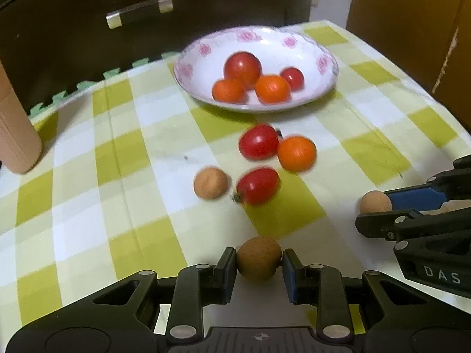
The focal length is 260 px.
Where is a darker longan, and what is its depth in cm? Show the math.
Position in the image: (259, 258)
Edges: (256, 282), (261, 236)
Apparent size = sqrt((261 - 256)^2 + (282 - 236)^2) = 46 px
Physical size ≈ 2.7 cm
Depth = focal length * physical size / apparent size = 260 * 2.7 / 46 = 15.3 cm
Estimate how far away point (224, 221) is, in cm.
19.7
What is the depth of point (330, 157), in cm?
23.4
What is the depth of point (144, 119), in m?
0.255
